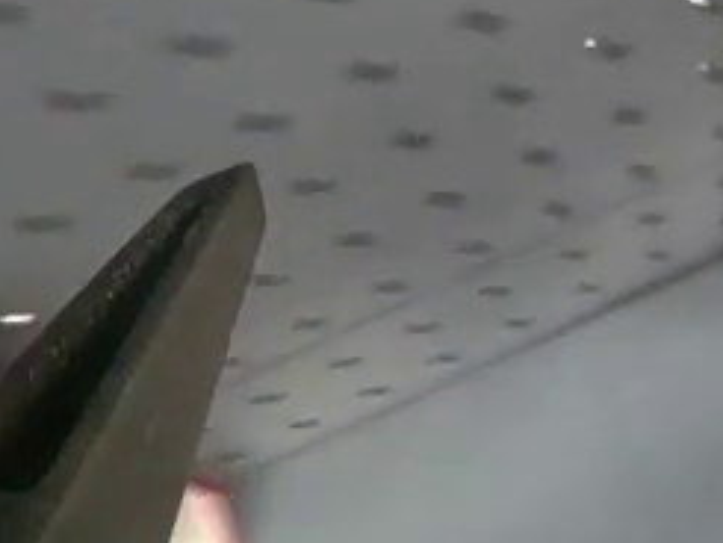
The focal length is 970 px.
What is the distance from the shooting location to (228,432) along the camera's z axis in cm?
32.3

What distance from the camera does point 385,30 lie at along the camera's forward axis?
203 mm

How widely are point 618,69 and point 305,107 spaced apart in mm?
76

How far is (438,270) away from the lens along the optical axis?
279mm

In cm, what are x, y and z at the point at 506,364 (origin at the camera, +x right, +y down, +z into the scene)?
(5.0, 3.1, 32.4)

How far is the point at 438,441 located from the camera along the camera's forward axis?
321 millimetres

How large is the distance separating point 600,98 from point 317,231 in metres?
0.079

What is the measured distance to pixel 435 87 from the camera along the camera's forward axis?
0.221 metres

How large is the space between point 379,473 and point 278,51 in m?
0.167

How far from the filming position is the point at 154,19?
188 mm

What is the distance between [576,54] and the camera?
221 mm

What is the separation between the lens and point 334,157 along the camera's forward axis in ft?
0.759

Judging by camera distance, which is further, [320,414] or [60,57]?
[320,414]

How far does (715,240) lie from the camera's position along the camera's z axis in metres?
0.306

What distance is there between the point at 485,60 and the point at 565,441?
0.140 meters

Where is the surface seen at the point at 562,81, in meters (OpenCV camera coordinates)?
(0.049, -0.046, 0.227)

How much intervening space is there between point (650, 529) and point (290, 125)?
6.40 inches

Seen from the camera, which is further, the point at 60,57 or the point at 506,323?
the point at 506,323

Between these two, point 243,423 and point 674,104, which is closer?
point 674,104

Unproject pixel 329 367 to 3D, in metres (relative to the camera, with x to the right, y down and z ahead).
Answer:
(-0.008, 0.029, 0.306)

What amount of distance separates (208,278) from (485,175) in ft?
0.486
